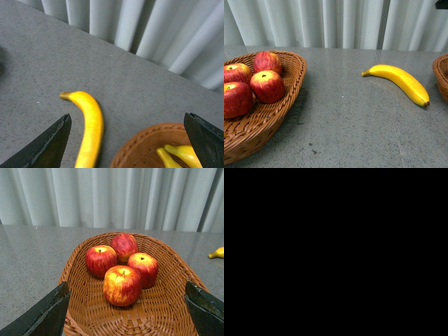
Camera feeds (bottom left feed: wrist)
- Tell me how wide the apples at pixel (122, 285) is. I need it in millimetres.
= 67
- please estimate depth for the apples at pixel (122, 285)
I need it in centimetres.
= 22.6
